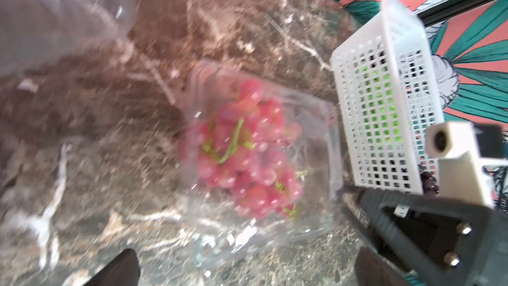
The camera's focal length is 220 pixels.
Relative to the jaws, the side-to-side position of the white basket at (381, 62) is 19.5 cm to the right.
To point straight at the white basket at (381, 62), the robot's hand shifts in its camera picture up.
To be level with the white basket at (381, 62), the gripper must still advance 26.3 cm.
